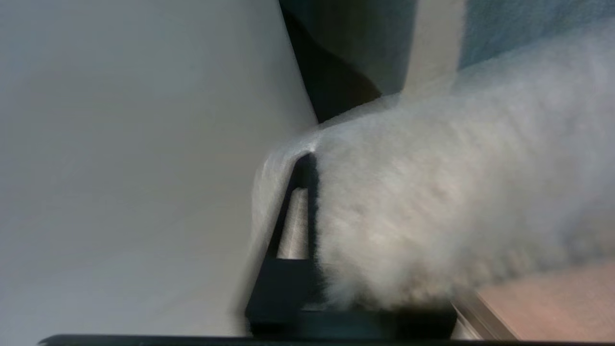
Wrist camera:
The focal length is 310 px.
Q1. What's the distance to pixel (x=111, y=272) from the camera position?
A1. Approximately 28.5 centimetres

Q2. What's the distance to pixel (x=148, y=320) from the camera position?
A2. Approximately 39.6 centimetres

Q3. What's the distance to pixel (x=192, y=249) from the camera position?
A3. Approximately 34.0 centimetres

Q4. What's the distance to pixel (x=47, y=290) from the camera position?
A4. Approximately 25.4 centimetres

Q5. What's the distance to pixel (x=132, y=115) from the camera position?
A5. Approximately 18.9 centimetres

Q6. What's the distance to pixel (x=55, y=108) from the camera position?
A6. Approximately 16.2 centimetres

